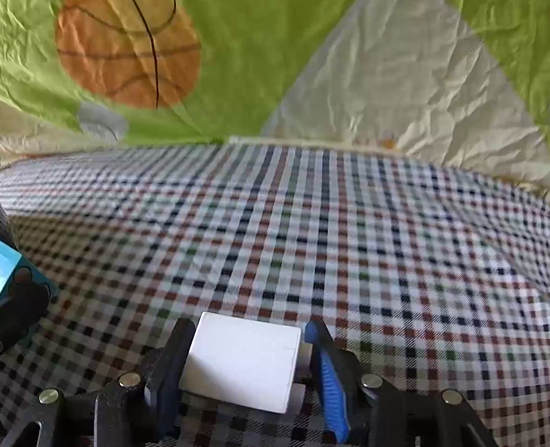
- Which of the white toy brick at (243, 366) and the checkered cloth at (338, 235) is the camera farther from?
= checkered cloth
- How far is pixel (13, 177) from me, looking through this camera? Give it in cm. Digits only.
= 27.0
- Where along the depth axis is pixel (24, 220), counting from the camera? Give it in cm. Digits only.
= 20.4
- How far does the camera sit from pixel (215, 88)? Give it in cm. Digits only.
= 24.4
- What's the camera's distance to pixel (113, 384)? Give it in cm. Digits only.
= 6.3
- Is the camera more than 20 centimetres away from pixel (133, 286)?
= no
